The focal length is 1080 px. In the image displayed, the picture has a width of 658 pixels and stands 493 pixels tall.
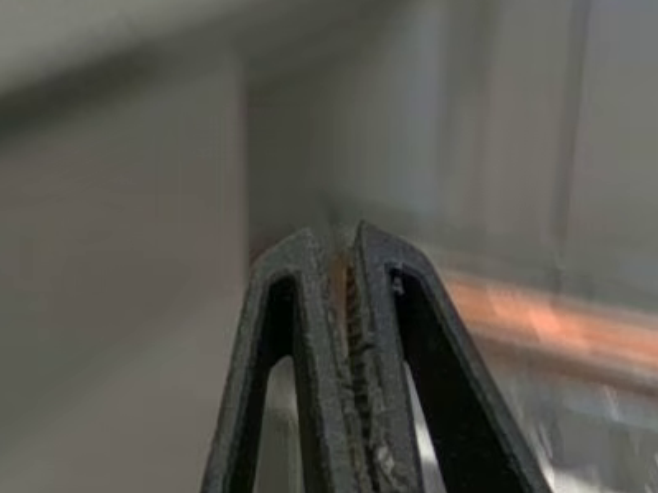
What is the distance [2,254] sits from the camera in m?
0.401

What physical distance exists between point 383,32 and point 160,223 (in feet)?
1.154

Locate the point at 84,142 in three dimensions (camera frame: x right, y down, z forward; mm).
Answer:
(-101, -42, 432)

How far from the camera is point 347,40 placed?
79.9 cm

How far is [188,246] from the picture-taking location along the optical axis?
1.689ft

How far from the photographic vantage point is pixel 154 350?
50.5cm

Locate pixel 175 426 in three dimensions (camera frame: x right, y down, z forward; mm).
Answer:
(-80, 92, 536)

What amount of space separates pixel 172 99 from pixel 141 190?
0.044m

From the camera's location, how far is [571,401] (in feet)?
2.234

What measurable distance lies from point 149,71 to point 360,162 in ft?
1.315

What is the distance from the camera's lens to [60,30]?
1.230ft

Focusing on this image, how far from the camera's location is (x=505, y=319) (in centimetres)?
68.5

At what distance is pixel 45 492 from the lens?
45.2 centimetres

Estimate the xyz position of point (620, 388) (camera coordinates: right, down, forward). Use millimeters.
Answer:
(174, 87, 658)

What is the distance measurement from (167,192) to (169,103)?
0.041 m

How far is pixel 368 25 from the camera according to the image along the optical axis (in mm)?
789
